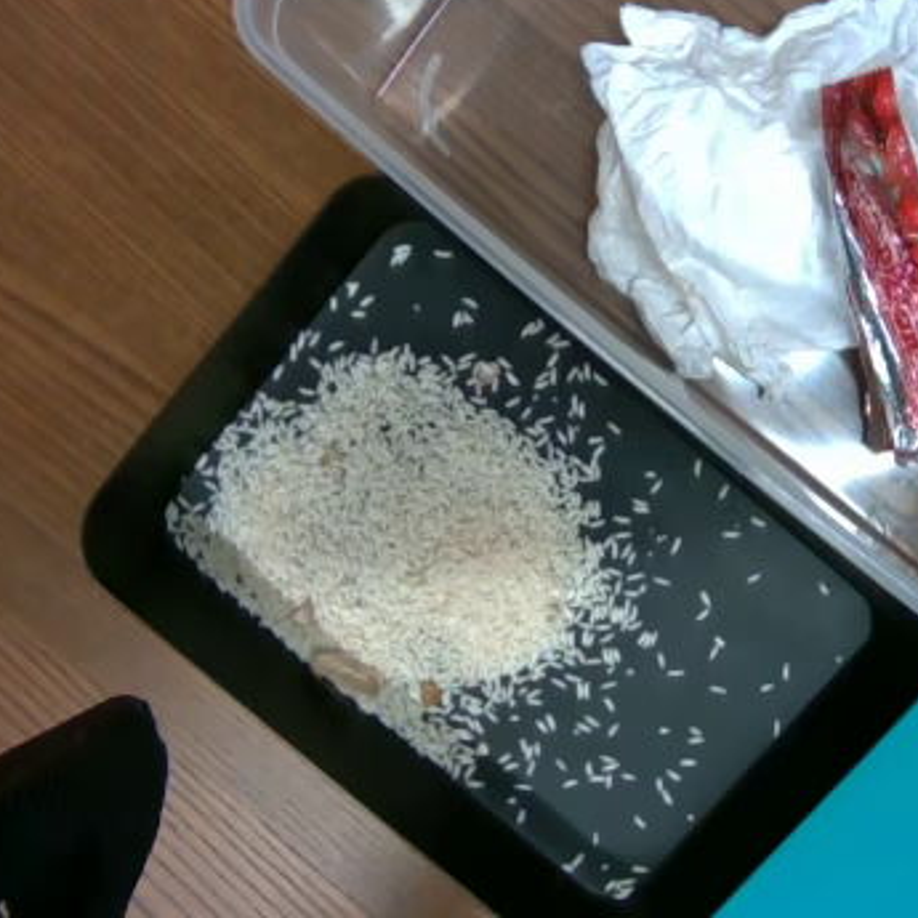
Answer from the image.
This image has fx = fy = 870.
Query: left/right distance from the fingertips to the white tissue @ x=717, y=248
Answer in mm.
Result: right 48
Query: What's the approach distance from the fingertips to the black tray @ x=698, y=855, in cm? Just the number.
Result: 16.7
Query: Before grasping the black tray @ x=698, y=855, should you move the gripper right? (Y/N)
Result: Y
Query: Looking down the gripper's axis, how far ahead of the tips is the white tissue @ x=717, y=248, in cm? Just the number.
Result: 23.2
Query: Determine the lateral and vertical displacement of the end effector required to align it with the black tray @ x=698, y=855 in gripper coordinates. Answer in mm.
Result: right 48, down 230
